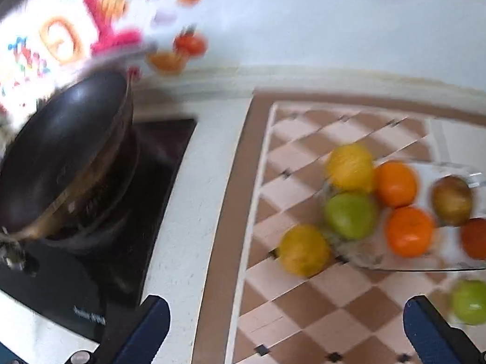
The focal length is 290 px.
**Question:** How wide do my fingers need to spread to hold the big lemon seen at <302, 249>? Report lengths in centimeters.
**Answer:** about 5.5 centimeters

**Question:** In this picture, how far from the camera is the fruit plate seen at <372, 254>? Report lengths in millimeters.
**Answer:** about 335 millimeters

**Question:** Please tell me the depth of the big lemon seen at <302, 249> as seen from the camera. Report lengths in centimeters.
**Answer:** about 30.5 centimeters

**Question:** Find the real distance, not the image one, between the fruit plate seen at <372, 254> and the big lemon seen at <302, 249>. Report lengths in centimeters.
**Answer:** about 9.3 centimeters

